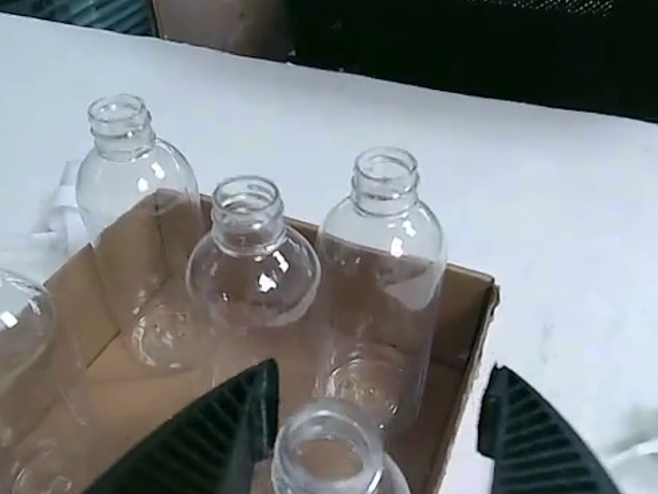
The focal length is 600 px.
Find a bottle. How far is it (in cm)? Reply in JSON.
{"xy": [138, 196], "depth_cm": 20.4}
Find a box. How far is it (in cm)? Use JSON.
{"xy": [419, 451], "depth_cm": 23.6}
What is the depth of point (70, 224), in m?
0.339
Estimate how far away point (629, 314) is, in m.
0.294
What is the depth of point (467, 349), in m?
0.251
